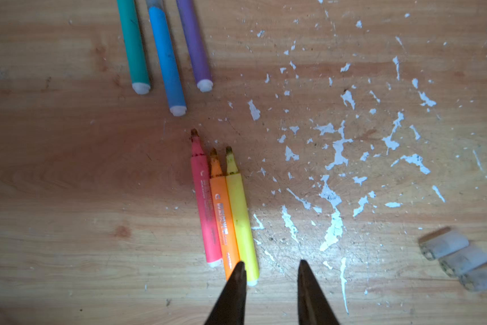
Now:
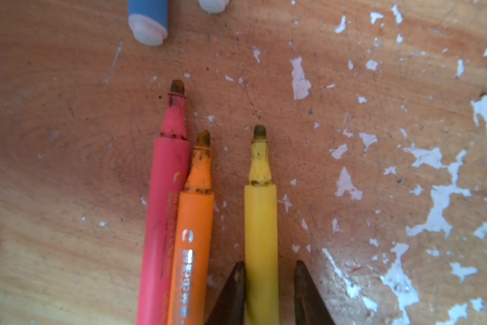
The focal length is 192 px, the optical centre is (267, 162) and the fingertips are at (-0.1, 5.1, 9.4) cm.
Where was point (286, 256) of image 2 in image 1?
[269, 197]
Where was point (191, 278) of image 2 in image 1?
[224, 215]
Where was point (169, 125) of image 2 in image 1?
[194, 150]
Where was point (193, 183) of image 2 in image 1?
[214, 173]
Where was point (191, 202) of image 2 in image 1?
[214, 181]
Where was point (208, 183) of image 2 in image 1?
[220, 171]
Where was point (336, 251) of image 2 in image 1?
[293, 188]
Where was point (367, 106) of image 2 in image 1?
[290, 113]
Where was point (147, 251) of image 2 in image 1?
[200, 213]
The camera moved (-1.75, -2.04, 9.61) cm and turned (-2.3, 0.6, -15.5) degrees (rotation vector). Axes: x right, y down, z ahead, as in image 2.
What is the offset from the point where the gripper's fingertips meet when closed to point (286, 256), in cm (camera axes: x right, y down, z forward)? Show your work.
Same point in image 1: (269, 197)
Lens distortion: small
Without the rotation = (269, 197) rotated by (2.3, -0.6, 15.5) degrees = (259, 188)
Shift in y = 188 - 256 = -68 px
Pixels from centre = 188 - 162 = 26 px
Depth = (focal length * move down - pixels from centre * move ahead) / shift = (192 * (-2.04) - 26 * 9.61) / (-68) = (-391.68 - 249.86) / (-68) = -641.54 / (-68) = 9.4 cm
Right of the camera: about 0.9 cm
Down from the camera: about 4.3 cm
Offset = (right, down, depth) - fingertips = (0.9, 4.3, 9.4) - (-0.1, 5.1, 9.4) = (1.0, -0.8, 0.0) cm
If I closed now, would that point be between the fingertips? yes
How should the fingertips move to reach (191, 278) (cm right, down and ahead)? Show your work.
Same point in image 1: (224, 215)
Lens distortion: small
Without the rotation = (224, 215) rotated by (2.3, -0.6, 15.5) degrees = (211, 193)
Shift in y = 193 - 278 = -85 px
Pixels from centre = 193 - 162 = 31 px
Depth = (focal length * move down - pixels from centre * move ahead) / shift = (192 * (-2.04) - 31 * 9.61) / (-85) = (-391.68 - 297.91) / (-85) = -689.59 / (-85) = 8.1 cm
Right of the camera: about -3.2 cm
Down from the camera: about 4.6 cm
Offset = (right, down, depth) - fingertips = (-3.2, 4.6, 8.1) - (-0.1, 5.1, 9.4) = (-3.1, -0.5, -1.3) cm
If I closed now, would that point be between the fingertips? maybe
